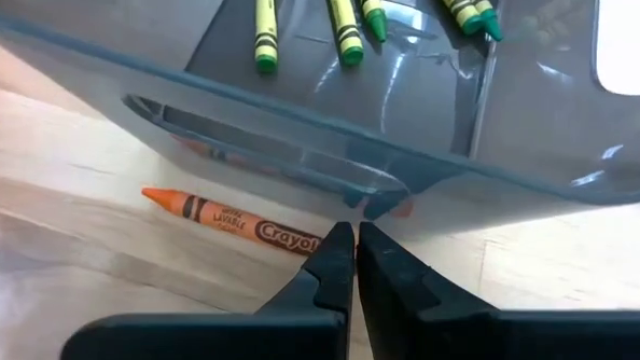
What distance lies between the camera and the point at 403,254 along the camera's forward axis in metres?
0.081

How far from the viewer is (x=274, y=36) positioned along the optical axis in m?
0.150

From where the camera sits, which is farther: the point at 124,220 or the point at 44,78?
the point at 44,78

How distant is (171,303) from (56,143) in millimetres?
82

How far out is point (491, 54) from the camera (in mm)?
156

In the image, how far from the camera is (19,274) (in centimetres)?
12.3

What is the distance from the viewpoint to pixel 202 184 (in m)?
0.136

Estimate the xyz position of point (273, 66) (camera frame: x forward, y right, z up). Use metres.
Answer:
(0.148, -0.020, 0.048)

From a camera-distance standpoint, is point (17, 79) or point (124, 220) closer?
point (124, 220)

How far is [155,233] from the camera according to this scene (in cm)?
12.9

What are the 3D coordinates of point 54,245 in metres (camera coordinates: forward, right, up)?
(0.127, -0.096, -0.024)

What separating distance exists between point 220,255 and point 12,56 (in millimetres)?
132

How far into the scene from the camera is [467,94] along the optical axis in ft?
0.493

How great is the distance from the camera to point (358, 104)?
0.482 ft

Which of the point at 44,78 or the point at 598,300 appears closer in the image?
the point at 598,300

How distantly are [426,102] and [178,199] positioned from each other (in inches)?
4.20

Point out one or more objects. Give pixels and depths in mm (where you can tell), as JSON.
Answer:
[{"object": "orange crayon", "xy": [233, 220], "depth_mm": 126}, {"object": "grey bin", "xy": [437, 163]}]

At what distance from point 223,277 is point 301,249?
2.9 cm
